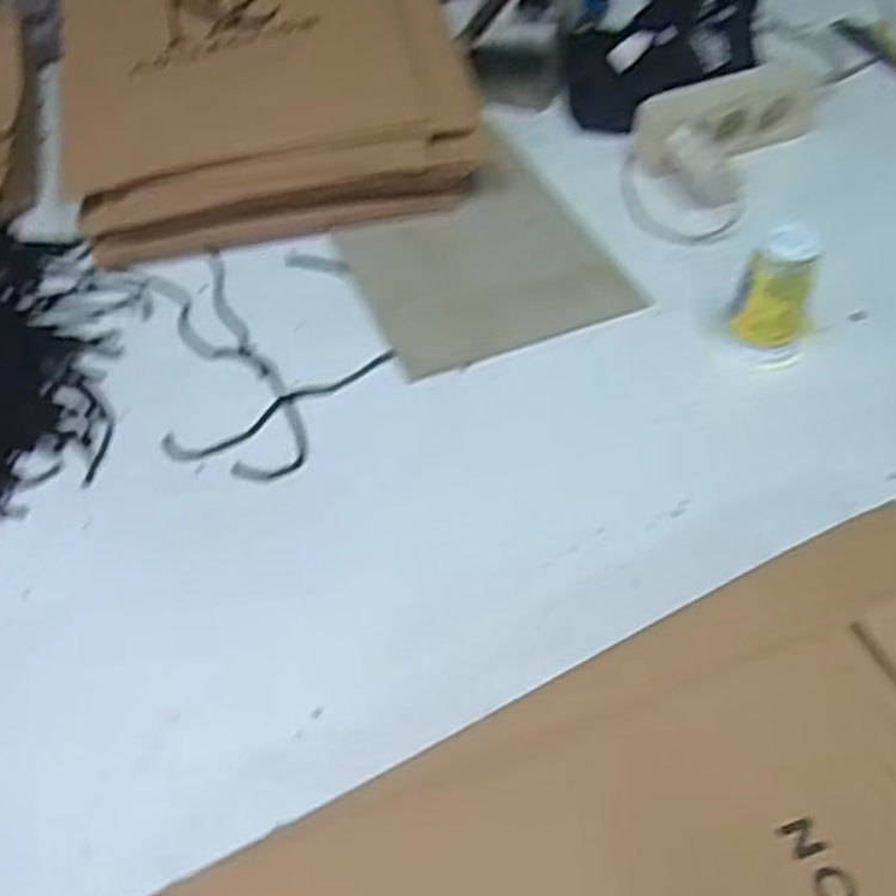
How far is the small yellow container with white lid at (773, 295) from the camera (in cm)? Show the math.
Endpoints: (805, 228), (756, 361)
Physical size ≈ 10.1 cm
Size in pixels = √((805 - 756)² + (361 - 228)²) = 142 px
Focal length ≈ 870 px
Distance = focal length × physical size / size in pixels = 870 × 10.1 / 142 = 61.9 cm
